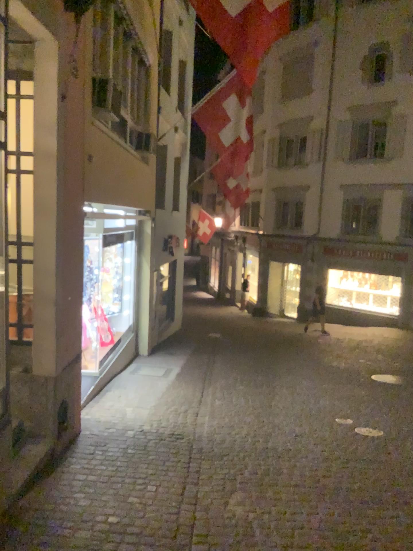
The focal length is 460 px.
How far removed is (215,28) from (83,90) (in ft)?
4.24

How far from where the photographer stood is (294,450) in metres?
4.39

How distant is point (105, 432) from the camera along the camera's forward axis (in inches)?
182

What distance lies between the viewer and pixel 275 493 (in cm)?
355

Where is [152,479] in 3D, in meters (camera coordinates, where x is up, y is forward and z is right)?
(-1.68, 3.69, -0.42)

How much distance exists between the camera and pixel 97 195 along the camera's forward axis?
489cm

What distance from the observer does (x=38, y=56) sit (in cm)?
365

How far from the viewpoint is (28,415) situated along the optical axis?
3.67 meters

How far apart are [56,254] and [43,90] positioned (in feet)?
4.36

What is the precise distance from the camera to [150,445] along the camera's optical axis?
14.4 ft

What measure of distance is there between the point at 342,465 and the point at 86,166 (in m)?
3.67

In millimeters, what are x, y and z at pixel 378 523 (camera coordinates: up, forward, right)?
(-1742, 3172, 1189)

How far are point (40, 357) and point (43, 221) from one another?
1.14 m

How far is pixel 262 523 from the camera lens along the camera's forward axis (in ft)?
10.3

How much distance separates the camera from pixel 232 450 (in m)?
4.36

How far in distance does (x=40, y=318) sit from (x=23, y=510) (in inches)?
56.5

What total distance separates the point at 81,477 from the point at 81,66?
11.4 feet

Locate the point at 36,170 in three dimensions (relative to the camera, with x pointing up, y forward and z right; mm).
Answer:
(815, 3783, -1387)
